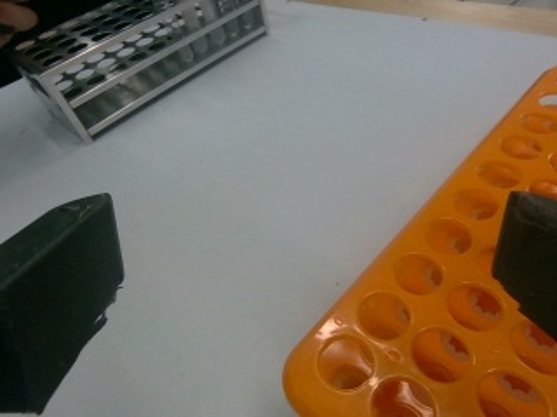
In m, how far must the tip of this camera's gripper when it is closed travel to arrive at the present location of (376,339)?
0.051

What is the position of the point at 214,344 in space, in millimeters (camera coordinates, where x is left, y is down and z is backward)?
(33, 71, -196)

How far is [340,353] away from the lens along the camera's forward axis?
13.3 centimetres

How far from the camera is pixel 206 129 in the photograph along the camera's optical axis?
1.094 feet

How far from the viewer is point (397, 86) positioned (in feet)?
1.055

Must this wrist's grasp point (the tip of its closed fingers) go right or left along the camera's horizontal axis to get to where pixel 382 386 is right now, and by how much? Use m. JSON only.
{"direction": "right", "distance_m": 0.024}

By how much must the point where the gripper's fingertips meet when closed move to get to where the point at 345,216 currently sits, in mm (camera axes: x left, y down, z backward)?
(-33, -2, -124)

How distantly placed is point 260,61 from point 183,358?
314 millimetres

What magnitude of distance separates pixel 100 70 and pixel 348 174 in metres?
0.249

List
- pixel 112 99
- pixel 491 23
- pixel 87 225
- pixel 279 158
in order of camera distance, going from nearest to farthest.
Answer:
pixel 87 225
pixel 279 158
pixel 112 99
pixel 491 23

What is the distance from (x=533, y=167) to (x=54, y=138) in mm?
398

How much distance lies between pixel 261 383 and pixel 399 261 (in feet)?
0.286

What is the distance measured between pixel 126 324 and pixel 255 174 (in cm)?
13.2

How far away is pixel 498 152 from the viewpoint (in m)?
0.180

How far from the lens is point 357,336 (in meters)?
0.134

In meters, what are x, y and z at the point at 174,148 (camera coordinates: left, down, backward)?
(0.088, -0.051, -0.323)

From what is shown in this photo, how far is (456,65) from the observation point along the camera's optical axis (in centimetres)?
32.5

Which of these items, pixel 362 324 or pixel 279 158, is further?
pixel 279 158

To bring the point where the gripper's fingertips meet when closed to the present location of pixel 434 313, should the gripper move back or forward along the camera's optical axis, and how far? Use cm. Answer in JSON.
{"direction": "forward", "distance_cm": 2.1}

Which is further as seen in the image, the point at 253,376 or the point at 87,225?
the point at 253,376

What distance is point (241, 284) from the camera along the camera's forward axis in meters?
0.218

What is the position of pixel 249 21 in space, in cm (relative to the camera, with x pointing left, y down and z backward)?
(3.2, -21.1, -42.5)

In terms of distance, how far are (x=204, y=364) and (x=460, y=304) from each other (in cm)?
12.4

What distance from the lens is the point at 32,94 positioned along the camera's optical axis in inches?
17.92

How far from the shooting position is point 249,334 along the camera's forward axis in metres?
0.196

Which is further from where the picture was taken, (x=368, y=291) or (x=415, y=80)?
(x=415, y=80)

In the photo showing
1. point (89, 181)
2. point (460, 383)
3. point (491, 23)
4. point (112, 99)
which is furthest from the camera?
point (491, 23)
